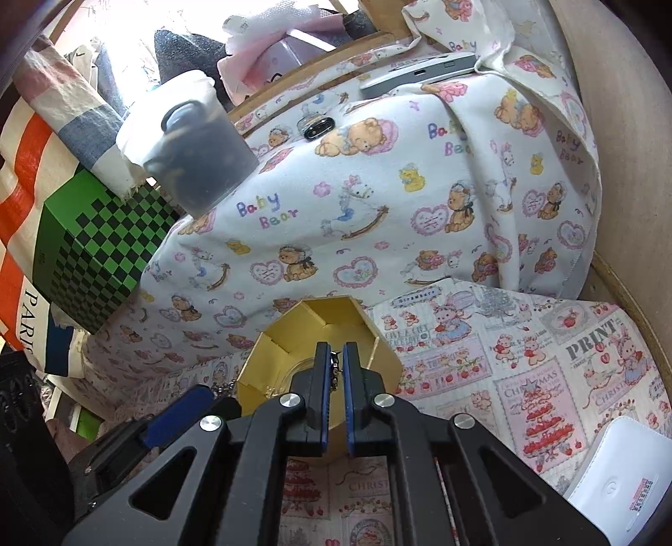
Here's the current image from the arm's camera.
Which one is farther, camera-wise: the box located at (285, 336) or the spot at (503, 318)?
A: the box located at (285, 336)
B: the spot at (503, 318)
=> A
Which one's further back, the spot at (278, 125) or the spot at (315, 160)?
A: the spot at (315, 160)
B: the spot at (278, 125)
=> B
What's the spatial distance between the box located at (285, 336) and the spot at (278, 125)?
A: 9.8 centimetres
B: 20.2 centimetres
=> B
